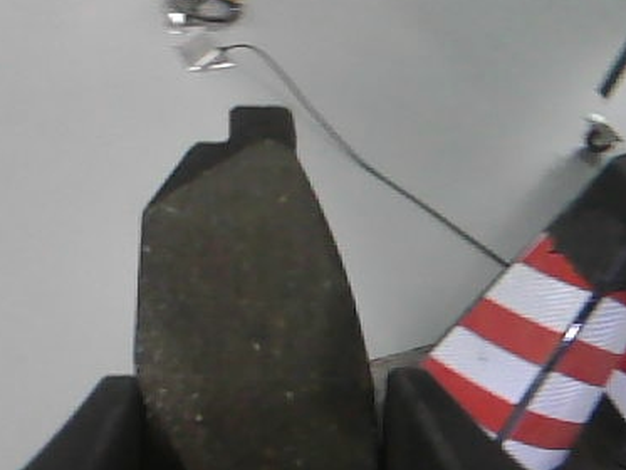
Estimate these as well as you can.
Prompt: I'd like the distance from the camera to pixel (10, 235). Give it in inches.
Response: It's roughly 57.8 in from the lens.

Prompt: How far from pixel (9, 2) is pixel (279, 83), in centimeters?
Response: Estimated: 69.4 cm.

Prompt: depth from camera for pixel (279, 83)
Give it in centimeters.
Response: Depth: 200.9 cm.

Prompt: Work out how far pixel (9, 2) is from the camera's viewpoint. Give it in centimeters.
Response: Close to 199.1 cm.

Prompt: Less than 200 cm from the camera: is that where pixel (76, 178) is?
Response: yes

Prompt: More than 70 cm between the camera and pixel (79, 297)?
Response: yes

